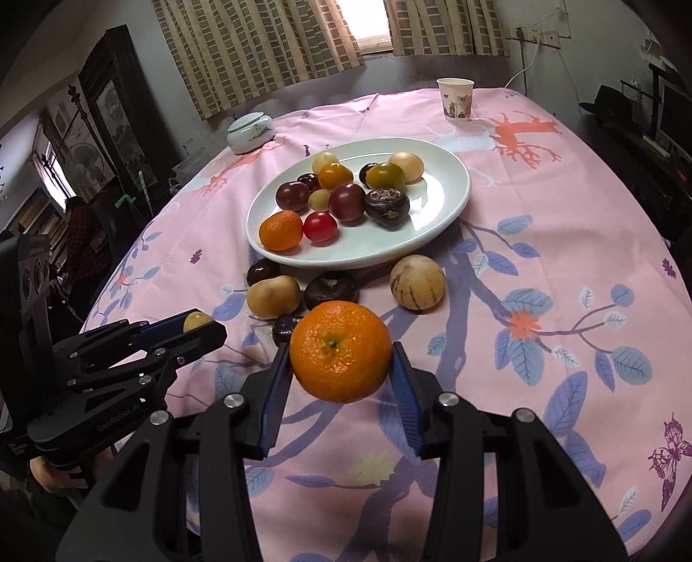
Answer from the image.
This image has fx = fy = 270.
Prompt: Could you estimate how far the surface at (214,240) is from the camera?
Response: The depth is 357 mm.

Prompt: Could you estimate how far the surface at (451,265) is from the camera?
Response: The depth is 214 mm.

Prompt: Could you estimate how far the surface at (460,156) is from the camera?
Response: The depth is 317 mm.

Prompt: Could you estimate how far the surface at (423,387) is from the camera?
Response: The depth is 87 mm.

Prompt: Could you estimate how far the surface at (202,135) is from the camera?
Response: The depth is 1310 mm.

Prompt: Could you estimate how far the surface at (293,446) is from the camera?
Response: The depth is 151 mm.

